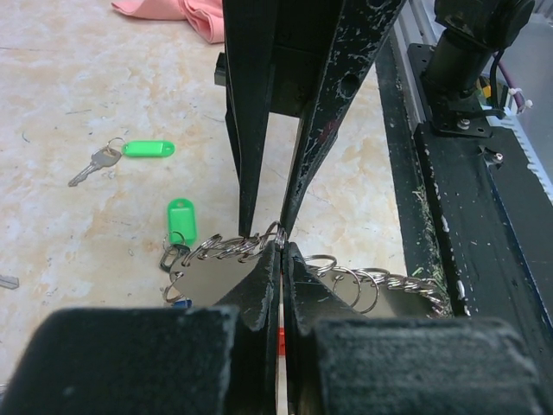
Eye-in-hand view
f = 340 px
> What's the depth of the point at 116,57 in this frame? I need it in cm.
It's 41.8 centimetres away.
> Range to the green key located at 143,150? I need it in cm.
Its depth is about 32.1 centimetres.
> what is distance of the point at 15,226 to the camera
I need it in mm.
About 265 millimetres from the camera.
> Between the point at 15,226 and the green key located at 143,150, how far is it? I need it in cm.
approx 11.9 centimetres
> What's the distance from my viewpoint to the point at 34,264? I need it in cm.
Estimated at 24.7 centimetres.
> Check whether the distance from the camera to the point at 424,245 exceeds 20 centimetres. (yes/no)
yes
